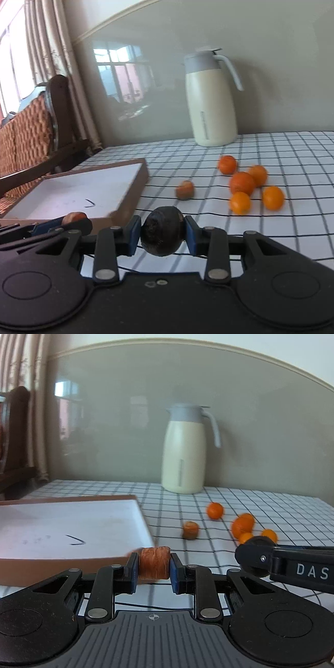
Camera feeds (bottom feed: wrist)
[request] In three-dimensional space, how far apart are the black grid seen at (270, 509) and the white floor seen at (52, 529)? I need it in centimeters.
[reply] roughly 55.6 cm
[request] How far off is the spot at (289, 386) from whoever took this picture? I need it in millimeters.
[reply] roughly 564 mm
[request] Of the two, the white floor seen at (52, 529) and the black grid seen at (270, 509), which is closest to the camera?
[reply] the white floor
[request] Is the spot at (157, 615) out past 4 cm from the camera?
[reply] yes
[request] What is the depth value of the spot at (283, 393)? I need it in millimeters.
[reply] roughly 578 mm
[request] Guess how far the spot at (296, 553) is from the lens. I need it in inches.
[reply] roughly 3.3 in
